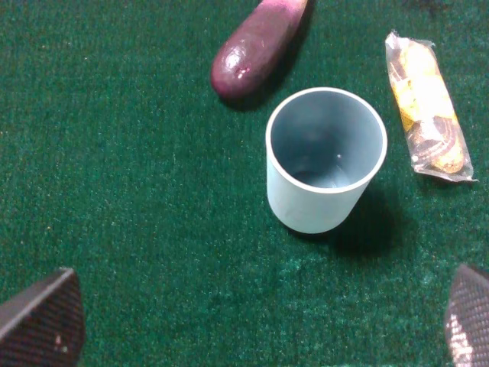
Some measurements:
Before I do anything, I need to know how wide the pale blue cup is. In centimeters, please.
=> 7.0 centimetres
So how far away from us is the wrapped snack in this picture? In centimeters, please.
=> 36.9 centimetres
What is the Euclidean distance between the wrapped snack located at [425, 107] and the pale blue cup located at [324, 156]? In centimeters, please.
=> 8.9 centimetres
